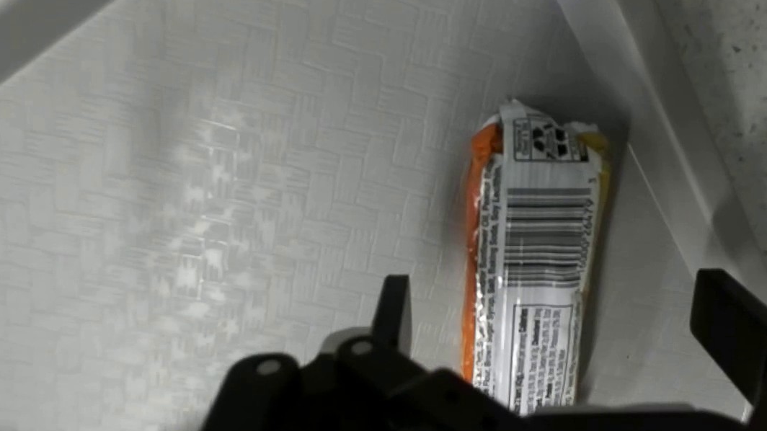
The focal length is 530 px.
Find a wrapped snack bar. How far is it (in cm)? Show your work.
Location: (538, 268)
Opposite edges: (467, 249), (592, 267)
Apparent span = √((592 - 467)² + (267 - 249)²) = 126 px
Real span ≈ 4.0 cm
Distance = focal length · real span / apparent span = 530 · 4.0 / 126 = 16.8 cm
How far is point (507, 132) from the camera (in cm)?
15.4
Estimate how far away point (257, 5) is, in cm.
15.8
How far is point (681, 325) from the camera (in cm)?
20.3
